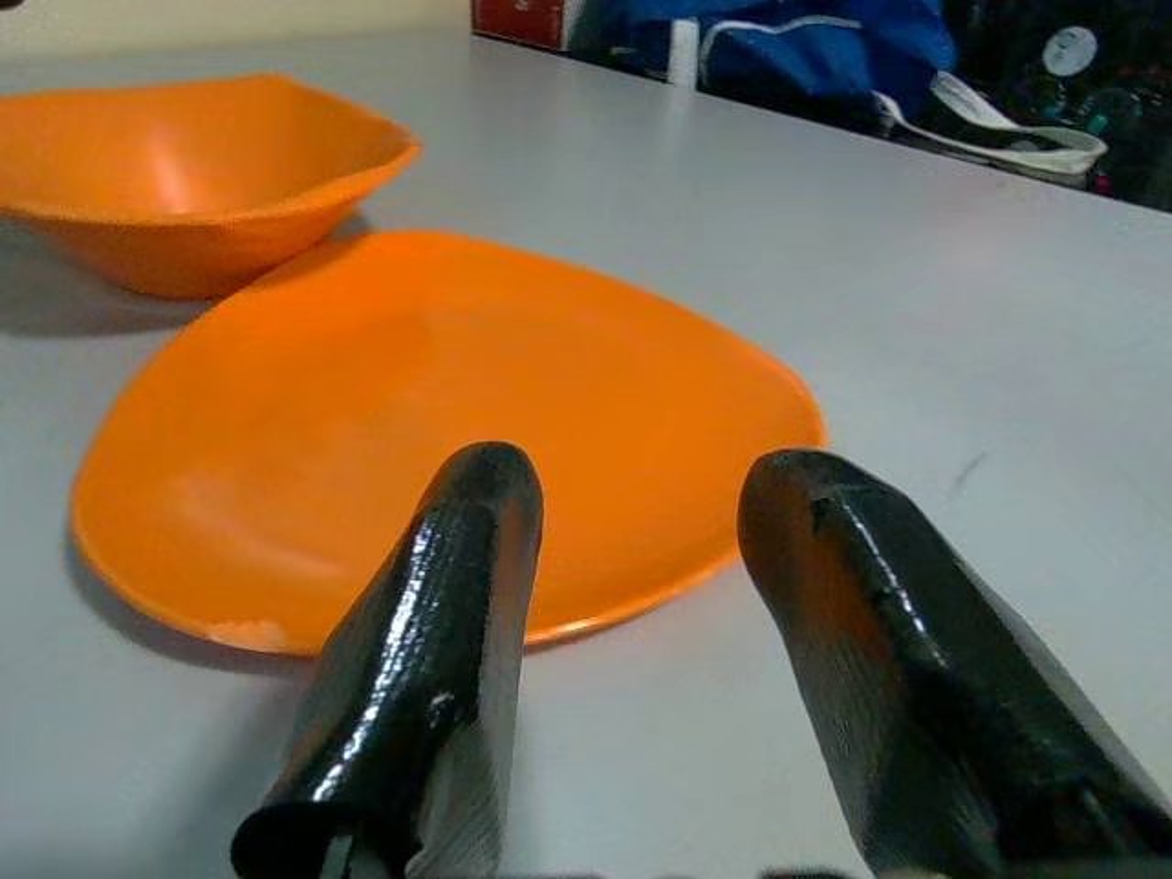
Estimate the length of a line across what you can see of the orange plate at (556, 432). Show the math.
Actual size ≈ 22.2 cm
Endpoints: (89, 455), (818, 420)
Apparent size = sqrt((818 - 89)^2 + (455 - 420)^2) = 730 px
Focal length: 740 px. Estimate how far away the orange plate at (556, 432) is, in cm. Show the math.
Depth = focal length * actual size / apparent size = 740 * 22.2 / 730 = 22.5 cm
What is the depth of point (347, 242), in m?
0.318
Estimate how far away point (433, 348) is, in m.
0.286
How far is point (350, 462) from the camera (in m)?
0.228
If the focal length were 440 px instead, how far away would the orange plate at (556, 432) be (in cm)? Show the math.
Depth = focal length * actual size / apparent size = 440 * 22.2 / 730 = 13.4 cm
